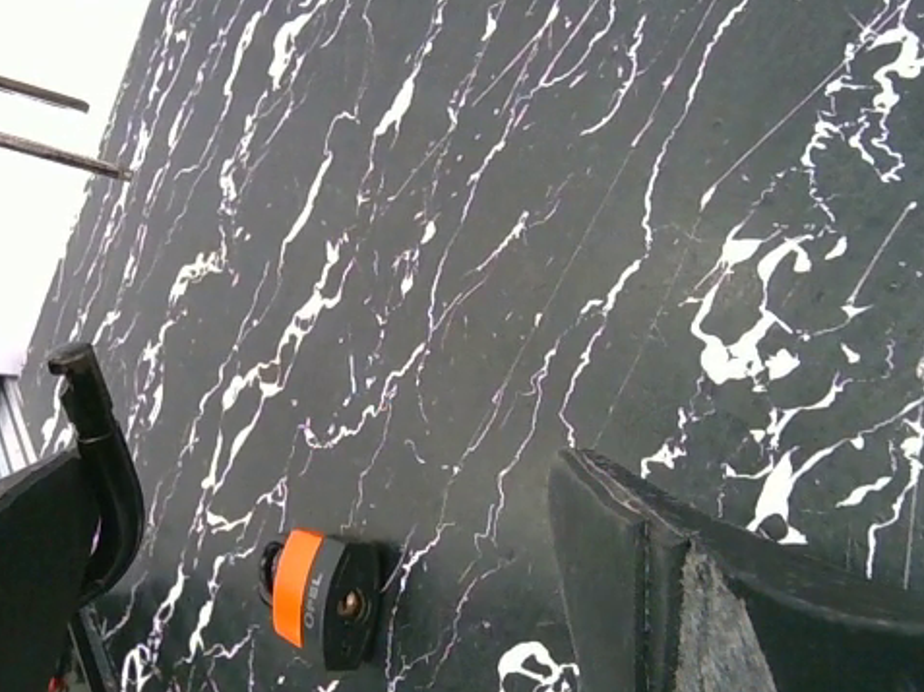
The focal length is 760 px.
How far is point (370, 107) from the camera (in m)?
0.345
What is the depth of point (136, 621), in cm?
42.8
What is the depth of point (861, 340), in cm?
17.6
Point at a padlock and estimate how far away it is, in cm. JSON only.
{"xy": [320, 580], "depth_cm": 27.3}
